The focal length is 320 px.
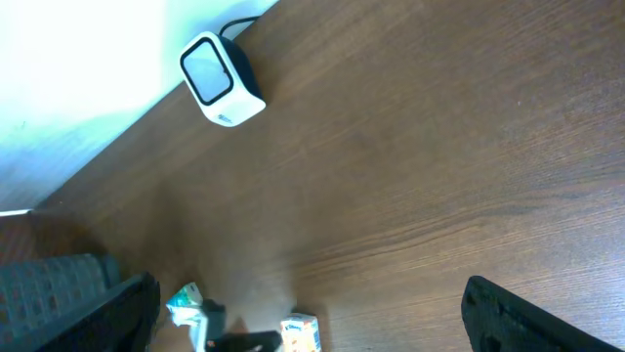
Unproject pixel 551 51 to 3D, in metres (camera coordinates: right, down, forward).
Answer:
(0.258, -0.132, 0.334)

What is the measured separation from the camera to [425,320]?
15.94 inches

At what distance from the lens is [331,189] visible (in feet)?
1.52

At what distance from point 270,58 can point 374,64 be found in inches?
7.03

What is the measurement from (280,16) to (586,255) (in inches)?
19.86

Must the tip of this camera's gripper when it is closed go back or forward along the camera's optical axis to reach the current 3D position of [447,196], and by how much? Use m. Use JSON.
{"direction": "forward", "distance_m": 0.293}

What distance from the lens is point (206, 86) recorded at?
0.48 metres

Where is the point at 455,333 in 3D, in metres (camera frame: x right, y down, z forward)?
(0.180, 0.196, 0.388)

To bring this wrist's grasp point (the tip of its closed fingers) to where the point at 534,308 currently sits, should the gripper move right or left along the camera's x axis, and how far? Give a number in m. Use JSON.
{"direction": "right", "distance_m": 0.052}

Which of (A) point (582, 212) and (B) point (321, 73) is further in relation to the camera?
(B) point (321, 73)

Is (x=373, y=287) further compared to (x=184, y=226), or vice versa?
(x=184, y=226)

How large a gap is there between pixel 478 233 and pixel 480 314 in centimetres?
32.7

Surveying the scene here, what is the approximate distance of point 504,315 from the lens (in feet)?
0.25

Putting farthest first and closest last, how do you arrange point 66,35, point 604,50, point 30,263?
1. point 30,263
2. point 66,35
3. point 604,50

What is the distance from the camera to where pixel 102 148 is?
2.466 ft

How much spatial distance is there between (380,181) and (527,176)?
0.17m

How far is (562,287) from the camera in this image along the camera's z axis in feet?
1.10

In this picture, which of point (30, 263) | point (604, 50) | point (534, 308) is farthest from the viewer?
point (30, 263)

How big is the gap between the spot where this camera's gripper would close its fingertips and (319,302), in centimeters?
41.6

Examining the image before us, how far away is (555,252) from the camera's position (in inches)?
13.28

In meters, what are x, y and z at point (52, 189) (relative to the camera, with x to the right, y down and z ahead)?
(-0.711, 0.039, 0.865)

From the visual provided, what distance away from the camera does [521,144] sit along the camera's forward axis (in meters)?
0.35

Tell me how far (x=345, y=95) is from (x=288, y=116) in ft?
0.32

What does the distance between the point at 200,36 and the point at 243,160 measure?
0.662 ft

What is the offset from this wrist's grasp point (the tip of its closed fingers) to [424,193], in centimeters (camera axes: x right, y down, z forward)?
(14.5, -1.2, 30.6)

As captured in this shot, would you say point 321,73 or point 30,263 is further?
point 30,263

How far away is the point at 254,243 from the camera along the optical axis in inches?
21.13
